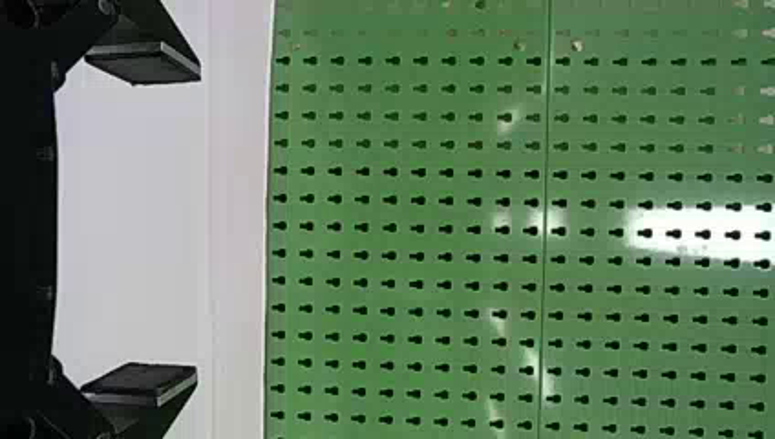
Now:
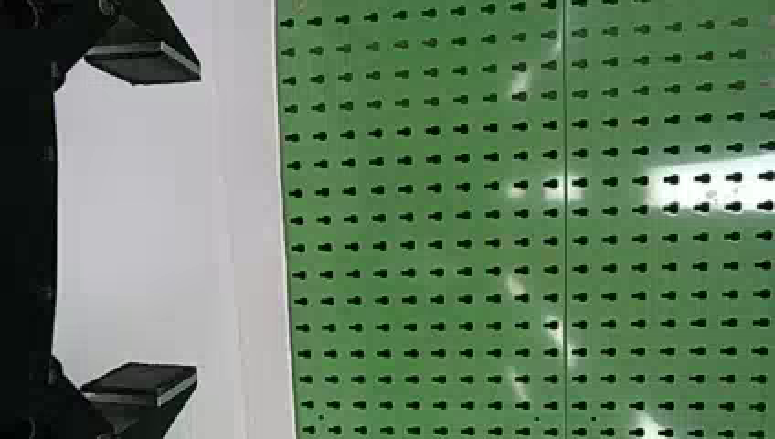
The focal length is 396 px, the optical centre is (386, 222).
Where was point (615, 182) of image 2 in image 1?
[591, 232]
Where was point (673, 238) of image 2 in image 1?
[646, 290]
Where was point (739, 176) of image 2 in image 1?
[707, 233]
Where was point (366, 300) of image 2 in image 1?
[344, 337]
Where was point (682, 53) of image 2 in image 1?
[656, 115]
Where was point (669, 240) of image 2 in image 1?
[643, 291]
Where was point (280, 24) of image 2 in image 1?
[276, 60]
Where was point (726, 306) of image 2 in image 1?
[695, 359]
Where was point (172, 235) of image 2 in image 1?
[151, 261]
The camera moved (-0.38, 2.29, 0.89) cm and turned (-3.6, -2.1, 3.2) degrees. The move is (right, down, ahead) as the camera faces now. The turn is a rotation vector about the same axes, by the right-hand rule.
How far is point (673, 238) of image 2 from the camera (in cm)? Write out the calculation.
In image 1: (646, 290)
Lens distortion: small
Corrected for the turn = (646, 290) rotated by (3.6, 2.1, -3.2) degrees = (668, 251)
Parallax in y = 251 - 238 = 13 px
Pixels from centre = 251 - 222 = 29 px
Depth = (focal length × move down - pixels from centre × move ahead) / parallax = (396 × 2.29 - 29 × 0.89) / 13 = (906.84 - 25.81) / 13 = 881.03 / 13 = 67.8 cm
